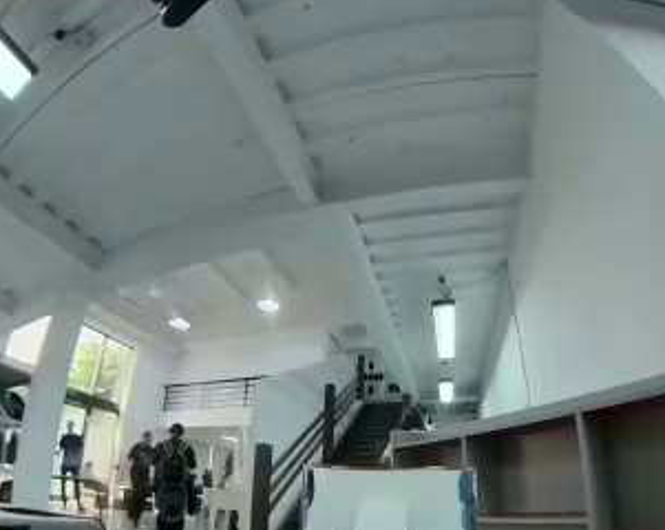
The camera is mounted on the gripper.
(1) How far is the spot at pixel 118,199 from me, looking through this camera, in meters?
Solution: 2.430 meters
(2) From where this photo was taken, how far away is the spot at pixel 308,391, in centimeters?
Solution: 506.6 centimeters
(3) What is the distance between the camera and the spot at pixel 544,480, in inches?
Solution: 22.6 inches
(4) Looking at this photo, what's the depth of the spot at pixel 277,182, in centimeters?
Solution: 229.5 centimeters
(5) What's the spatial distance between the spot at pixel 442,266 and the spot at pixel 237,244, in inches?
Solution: 66.1 inches
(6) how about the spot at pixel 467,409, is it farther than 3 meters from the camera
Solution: yes
